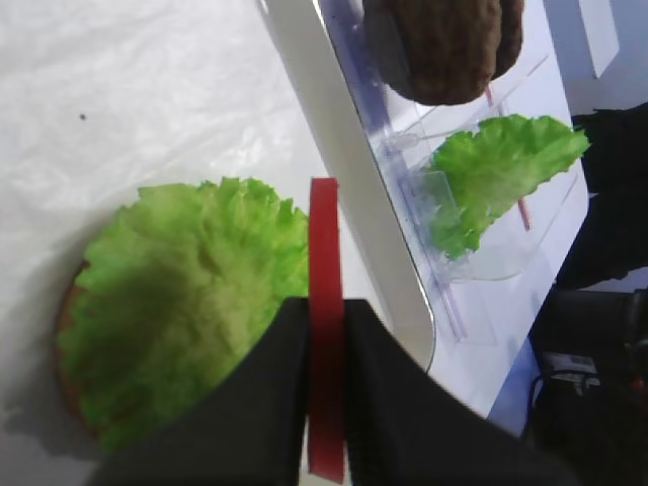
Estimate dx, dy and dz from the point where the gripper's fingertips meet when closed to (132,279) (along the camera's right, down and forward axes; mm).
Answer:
(-67, -8, 48)

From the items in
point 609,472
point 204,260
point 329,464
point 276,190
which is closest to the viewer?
point 329,464

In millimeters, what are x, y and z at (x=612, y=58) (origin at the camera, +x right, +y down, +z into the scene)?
(961, -542, 1677)

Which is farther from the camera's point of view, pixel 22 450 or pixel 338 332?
pixel 22 450

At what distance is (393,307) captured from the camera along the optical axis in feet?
1.022

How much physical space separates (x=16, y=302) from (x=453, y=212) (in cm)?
25.2

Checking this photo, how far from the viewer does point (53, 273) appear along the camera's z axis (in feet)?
0.564

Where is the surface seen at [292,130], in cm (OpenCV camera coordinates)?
(-1.7, -4.7, 25.9)

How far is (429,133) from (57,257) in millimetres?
267

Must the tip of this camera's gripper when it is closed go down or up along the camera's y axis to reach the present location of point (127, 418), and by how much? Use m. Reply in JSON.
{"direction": "down", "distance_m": 0.038}

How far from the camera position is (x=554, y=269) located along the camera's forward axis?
1.767ft

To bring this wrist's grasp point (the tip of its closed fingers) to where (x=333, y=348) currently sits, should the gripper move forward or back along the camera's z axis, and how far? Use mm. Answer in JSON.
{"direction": "back", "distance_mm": 18}

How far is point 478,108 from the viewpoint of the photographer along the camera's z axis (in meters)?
0.434

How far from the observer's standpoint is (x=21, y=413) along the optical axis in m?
0.162

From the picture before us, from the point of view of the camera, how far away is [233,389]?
7.7 centimetres

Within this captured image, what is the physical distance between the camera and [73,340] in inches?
6.14

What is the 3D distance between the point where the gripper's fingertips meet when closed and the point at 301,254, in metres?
0.108

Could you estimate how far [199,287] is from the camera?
191mm

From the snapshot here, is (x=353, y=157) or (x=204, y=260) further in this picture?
(x=353, y=157)

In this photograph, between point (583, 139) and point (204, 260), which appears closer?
point (204, 260)

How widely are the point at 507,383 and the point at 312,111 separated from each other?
362 mm

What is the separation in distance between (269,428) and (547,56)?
1.933 feet

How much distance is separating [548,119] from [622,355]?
299 mm

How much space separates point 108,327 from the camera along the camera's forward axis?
0.163 meters

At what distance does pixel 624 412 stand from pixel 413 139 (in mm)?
386

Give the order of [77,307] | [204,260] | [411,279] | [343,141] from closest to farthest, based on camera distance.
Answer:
1. [77,307]
2. [204,260]
3. [343,141]
4. [411,279]

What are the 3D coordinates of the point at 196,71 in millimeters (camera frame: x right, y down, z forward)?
(-56, -65, 219)
